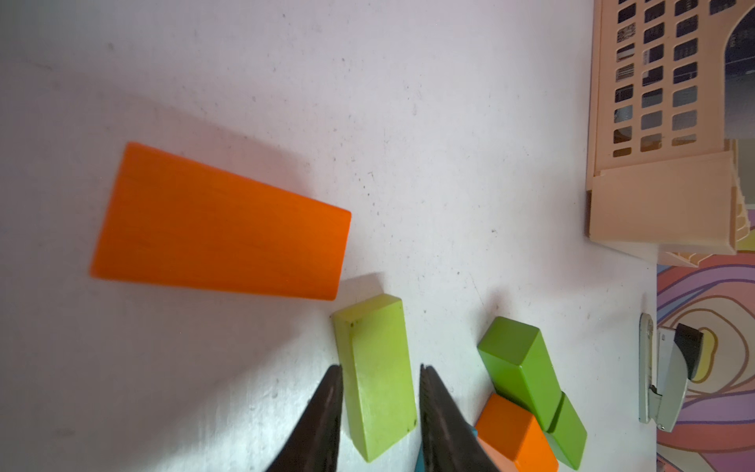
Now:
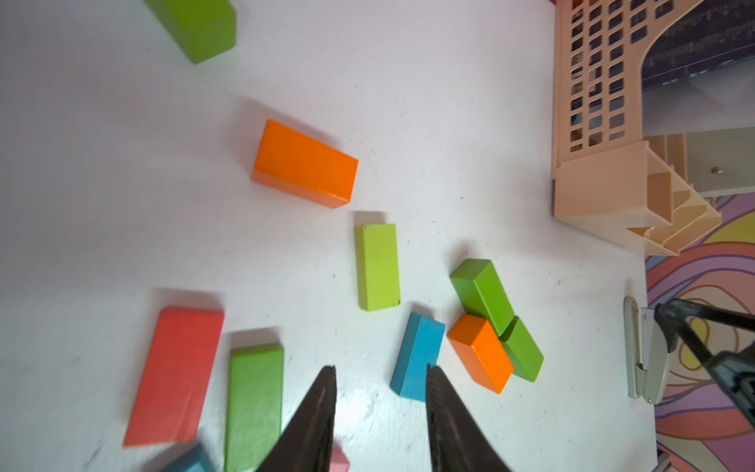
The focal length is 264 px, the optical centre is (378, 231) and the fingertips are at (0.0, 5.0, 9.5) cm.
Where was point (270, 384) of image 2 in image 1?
out of view
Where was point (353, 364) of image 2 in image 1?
out of view
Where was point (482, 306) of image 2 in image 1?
[526, 395]
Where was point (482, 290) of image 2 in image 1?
[529, 375]
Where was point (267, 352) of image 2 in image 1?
out of view
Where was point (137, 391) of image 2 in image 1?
out of view
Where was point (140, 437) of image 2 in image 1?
out of view
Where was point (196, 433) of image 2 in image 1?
out of view
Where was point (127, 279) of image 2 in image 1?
out of view
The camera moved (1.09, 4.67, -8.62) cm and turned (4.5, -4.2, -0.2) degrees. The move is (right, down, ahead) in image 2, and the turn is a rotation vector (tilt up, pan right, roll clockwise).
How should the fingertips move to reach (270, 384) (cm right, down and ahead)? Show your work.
Match in image 1: out of view, so can't triangulate
Depth by eye ≈ 15.9 cm
Right of the camera ≈ -6.6 cm
Down from the camera ≈ 8.6 cm
Offset = (right, down, depth) - fingertips = (-6.6, 8.6, 15.9) - (0.0, 5.0, 9.5) = (-6.6, 3.6, 6.4) cm
Between the fingers? no
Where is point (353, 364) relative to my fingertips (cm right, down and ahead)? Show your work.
Match in image 1: out of view, so can't triangulate
Depth by eye ≈ 19.9 cm
Right of the camera ≈ -1.9 cm
Down from the camera ≈ 9.4 cm
Offset = (right, down, depth) - fingertips = (-1.9, 9.4, 19.9) - (0.0, 5.0, 9.5) = (-1.9, 4.4, 10.4) cm
Between the fingers? no
